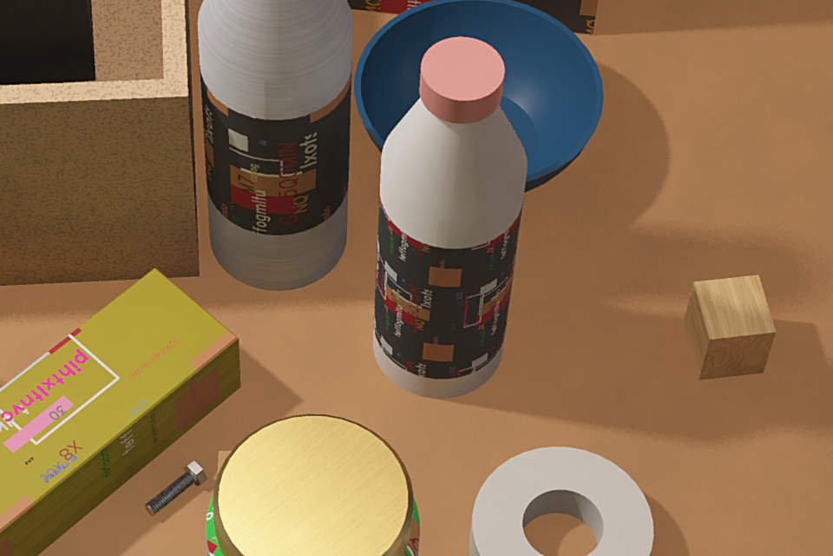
the bottle seen at (448, 227) distance from lens (metres) = 0.824
measured depth of the bolt seen at (177, 487) (metres) = 0.884
d(point (275, 85), the block seen at (729, 327)) (metres) = 0.217
far object point (275, 85) vs point (256, 502) = point (275, 85)
lens-to-block seen at (729, 327) distance (metres) = 0.911
depth of point (390, 14) (metres) = 1.045
point (526, 350) depth value (metres) = 0.937
